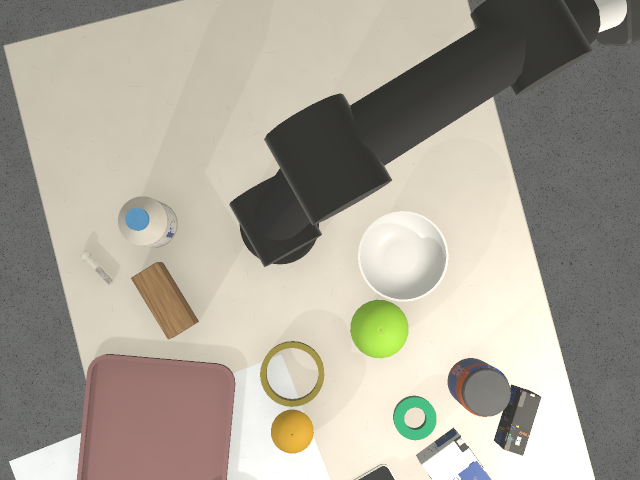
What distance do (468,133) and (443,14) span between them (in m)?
0.181

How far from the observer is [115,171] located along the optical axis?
1.394 m

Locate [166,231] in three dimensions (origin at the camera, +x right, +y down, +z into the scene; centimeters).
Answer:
(-21.2, -1.2, 130.6)

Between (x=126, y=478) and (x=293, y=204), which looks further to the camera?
(x=126, y=478)

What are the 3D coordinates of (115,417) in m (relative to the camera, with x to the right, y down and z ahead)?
(-0.298, 0.259, 1.377)

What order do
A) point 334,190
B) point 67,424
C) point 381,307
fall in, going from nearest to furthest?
1. point 334,190
2. point 381,307
3. point 67,424

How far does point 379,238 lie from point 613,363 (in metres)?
0.946

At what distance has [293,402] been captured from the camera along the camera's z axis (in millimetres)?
1358

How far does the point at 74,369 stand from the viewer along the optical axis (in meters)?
2.088

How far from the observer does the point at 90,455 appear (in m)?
1.375

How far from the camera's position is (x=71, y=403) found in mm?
2085

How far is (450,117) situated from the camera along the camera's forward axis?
915mm

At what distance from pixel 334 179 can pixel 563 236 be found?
134.9cm

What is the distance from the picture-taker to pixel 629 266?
6.884ft

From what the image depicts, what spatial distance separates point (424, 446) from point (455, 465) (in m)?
0.082

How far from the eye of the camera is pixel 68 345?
209.0cm

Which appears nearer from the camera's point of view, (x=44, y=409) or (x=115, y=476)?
(x=115, y=476)
